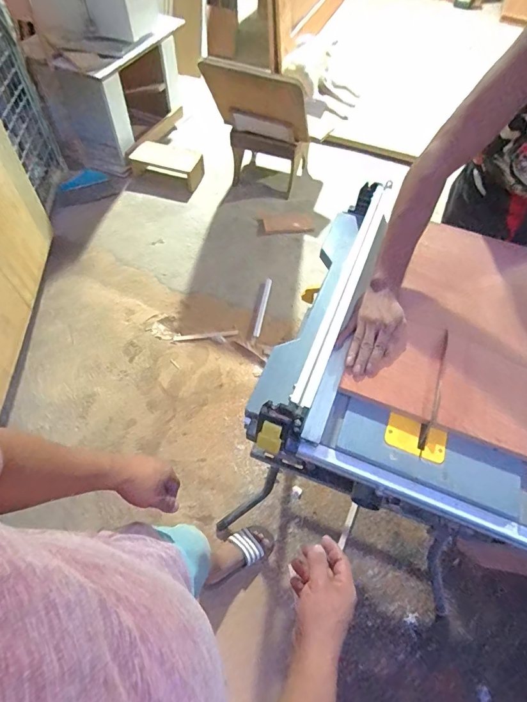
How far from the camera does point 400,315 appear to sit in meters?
0.667

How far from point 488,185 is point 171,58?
209.9 cm

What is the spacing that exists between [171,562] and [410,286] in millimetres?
625

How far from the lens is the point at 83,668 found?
0.206 metres

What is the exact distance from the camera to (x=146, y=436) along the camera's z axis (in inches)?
59.33

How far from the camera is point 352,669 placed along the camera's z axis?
3.666 feet

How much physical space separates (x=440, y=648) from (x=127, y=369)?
1.463 meters

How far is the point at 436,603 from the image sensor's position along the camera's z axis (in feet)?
3.960

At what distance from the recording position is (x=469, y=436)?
1.989 feet

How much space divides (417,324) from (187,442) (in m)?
1.038

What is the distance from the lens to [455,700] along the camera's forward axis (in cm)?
107.3

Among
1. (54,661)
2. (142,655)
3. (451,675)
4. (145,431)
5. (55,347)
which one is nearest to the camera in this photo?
(54,661)

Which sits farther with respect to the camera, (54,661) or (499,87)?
(499,87)

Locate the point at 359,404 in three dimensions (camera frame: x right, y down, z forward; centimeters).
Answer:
(16.2, 9.0, 64.0)

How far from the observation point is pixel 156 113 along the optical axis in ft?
7.263

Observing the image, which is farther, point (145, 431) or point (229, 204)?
point (229, 204)

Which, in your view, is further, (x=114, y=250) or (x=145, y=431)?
(x=114, y=250)

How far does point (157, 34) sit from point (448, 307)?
82.99 inches

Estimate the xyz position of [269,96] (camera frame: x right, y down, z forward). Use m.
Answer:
(0.026, -1.081, 1.615)

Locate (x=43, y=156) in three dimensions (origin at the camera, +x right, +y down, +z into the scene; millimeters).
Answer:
(-1052, -929, 1819)

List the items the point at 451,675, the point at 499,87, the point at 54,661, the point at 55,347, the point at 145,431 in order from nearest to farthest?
1. the point at 54,661
2. the point at 499,87
3. the point at 451,675
4. the point at 145,431
5. the point at 55,347

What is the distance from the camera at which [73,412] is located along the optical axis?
1.545 m

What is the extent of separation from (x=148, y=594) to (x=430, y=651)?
1229mm
